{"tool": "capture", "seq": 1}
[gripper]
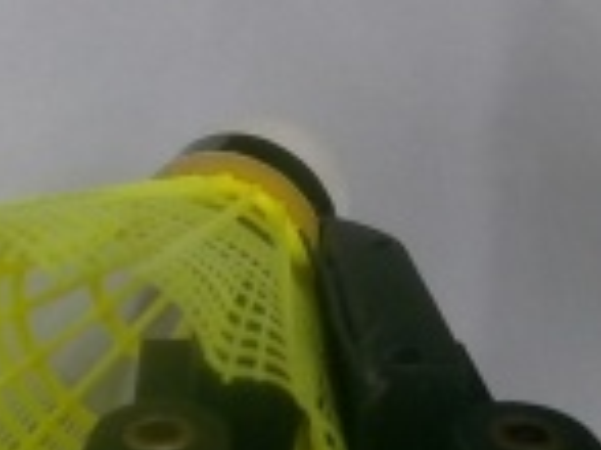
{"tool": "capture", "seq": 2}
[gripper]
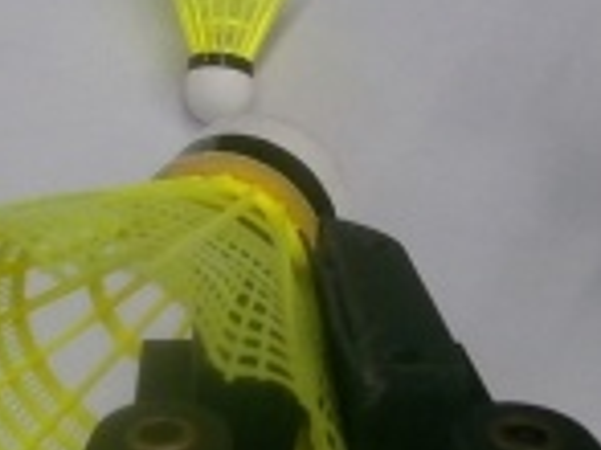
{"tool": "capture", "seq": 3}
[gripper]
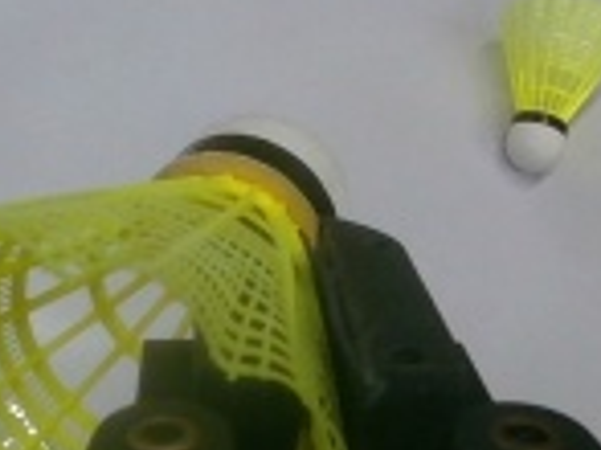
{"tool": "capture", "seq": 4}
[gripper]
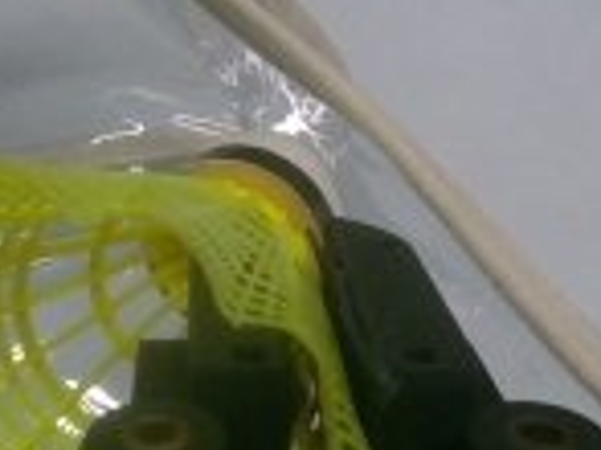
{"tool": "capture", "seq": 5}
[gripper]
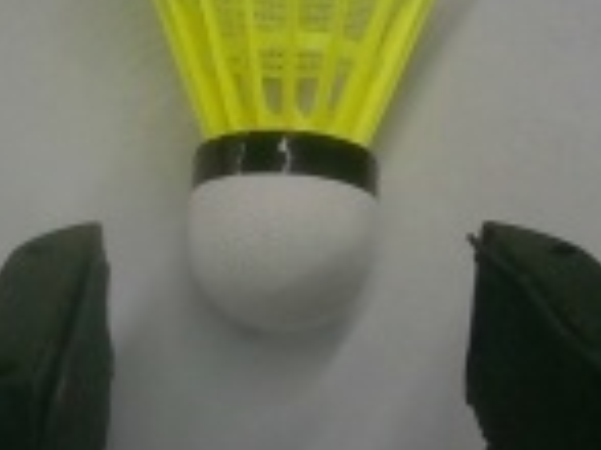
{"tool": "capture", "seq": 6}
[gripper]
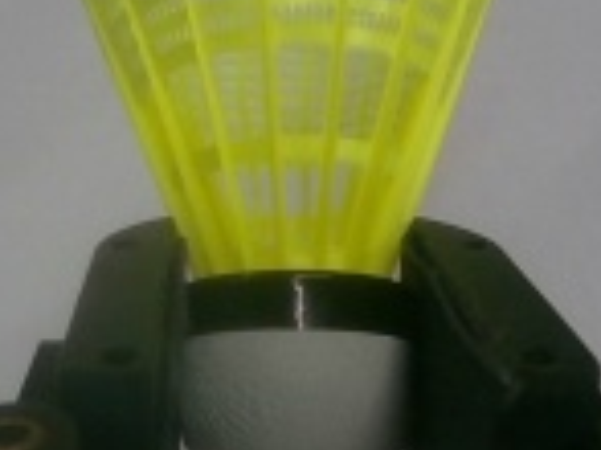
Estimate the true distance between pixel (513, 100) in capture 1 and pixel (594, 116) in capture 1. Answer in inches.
0.9

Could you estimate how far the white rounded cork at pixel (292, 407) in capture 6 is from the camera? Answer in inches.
3.5

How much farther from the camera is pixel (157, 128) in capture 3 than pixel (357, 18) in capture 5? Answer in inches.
10.5

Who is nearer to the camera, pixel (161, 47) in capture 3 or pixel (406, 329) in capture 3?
pixel (406, 329) in capture 3

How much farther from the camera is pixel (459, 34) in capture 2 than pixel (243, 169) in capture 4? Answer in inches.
11.2

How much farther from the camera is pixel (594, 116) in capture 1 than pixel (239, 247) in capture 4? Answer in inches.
4.1

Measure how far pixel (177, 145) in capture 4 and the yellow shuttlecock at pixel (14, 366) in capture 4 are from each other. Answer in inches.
6.5

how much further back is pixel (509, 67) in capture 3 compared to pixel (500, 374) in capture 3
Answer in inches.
2.5

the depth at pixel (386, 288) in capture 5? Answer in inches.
5.5

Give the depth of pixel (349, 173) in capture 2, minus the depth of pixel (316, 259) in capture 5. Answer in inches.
9.9

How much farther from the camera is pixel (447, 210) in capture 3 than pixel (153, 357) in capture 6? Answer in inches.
13.6

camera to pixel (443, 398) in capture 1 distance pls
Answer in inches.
2.9

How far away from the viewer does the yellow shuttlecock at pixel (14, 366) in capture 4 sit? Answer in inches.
6.3

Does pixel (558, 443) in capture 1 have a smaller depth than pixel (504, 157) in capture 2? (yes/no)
Yes.

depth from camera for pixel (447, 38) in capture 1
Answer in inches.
8.2

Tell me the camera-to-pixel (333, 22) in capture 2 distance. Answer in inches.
15.8

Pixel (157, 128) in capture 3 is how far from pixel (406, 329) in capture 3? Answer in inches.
12.3

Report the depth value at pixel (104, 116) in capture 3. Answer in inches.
14.9

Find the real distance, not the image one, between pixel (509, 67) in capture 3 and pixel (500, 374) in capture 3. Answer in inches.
6.1

